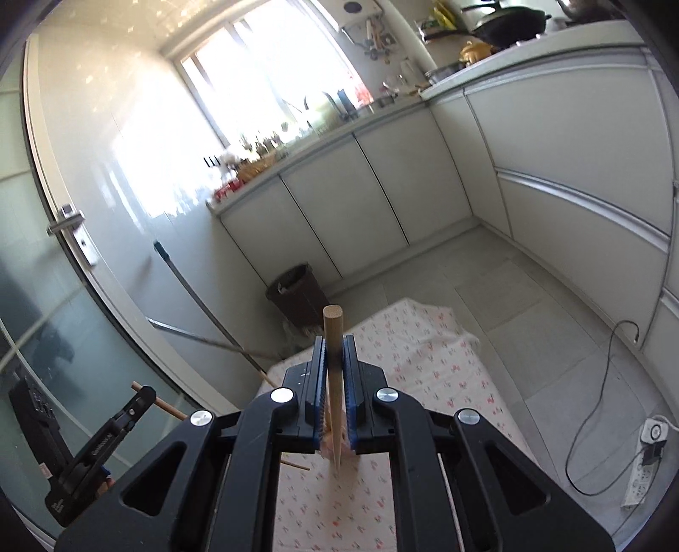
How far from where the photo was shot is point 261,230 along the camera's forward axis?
51.22 inches

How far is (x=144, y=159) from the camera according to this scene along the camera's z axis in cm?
83.1

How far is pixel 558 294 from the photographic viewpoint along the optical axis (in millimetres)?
672

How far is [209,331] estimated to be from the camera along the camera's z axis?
2.902ft

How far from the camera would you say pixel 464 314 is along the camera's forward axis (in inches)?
34.87

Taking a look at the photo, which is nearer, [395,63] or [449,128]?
[449,128]

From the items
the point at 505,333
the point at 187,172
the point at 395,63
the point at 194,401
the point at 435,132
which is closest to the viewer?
the point at 194,401

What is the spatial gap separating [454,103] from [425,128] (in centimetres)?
29.0

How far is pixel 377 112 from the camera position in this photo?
101.4 cm

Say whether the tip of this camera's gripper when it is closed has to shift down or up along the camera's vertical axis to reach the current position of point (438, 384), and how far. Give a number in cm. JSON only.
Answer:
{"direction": "down", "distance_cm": 16.4}

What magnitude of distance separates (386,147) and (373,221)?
37.8cm

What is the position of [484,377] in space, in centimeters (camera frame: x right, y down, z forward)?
(27.8, 17.9, 40.5)

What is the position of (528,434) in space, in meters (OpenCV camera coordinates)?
(0.479, 0.379, 0.429)

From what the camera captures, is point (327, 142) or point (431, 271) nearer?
point (327, 142)

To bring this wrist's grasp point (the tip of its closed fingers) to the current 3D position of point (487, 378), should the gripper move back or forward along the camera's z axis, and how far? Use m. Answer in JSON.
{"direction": "forward", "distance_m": 0.270}

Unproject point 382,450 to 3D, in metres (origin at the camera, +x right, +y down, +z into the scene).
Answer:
(0.014, 0.050, 0.065)

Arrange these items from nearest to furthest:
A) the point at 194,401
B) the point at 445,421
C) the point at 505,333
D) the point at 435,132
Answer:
the point at 445,421, the point at 194,401, the point at 505,333, the point at 435,132

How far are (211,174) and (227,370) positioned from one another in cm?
114.2

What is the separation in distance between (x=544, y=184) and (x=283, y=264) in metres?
1.242

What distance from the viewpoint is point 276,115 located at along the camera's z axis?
5.037ft

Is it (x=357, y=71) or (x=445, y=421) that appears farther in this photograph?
(x=357, y=71)

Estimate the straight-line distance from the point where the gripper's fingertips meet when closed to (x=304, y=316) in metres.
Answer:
1.106

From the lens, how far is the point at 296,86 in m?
1.424

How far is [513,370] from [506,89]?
0.788 meters

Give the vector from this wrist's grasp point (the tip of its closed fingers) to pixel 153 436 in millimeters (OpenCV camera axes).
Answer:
(-404, 308, 269)

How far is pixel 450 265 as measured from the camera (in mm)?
1167

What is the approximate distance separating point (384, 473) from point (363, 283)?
45.45 inches
